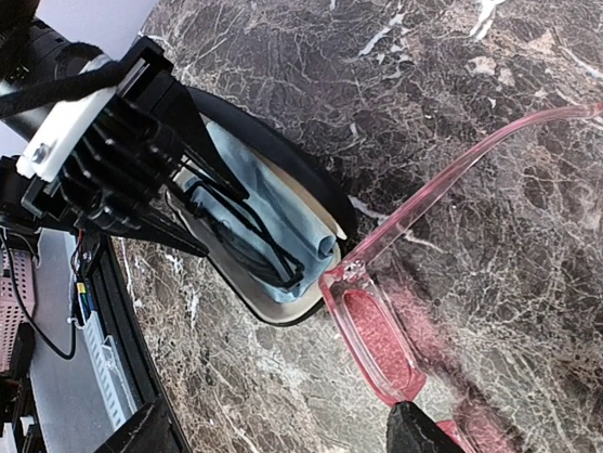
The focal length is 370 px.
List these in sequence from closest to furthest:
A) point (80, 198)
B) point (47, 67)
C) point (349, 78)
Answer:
point (80, 198) → point (47, 67) → point (349, 78)

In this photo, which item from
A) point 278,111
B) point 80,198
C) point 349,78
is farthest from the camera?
point 278,111

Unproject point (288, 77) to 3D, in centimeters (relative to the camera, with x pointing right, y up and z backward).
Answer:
(-0.8, 10.7, -25.3)

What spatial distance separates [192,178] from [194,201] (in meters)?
0.01

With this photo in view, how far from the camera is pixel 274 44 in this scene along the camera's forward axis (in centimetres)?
26.9

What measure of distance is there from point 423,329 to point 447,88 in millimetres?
124

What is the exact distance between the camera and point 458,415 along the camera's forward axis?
14.7cm

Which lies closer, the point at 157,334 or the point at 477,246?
the point at 477,246

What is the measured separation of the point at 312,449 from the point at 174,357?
0.15 meters

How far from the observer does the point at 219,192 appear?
205mm

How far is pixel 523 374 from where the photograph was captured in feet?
0.44

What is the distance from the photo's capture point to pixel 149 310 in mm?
315

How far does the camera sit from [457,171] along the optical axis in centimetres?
16.8

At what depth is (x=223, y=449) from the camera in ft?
0.76

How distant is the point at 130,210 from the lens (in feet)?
0.31

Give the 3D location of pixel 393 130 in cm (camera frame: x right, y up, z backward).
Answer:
(5.1, 5.2, -19.5)

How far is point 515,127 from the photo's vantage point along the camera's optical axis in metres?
0.14

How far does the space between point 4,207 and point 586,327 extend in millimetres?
509

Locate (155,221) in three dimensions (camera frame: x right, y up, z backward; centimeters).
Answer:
(-7.4, 0.3, -17.9)

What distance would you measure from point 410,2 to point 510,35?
0.228 feet

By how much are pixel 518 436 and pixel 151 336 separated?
11.62 inches

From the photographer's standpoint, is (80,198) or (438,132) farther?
(438,132)
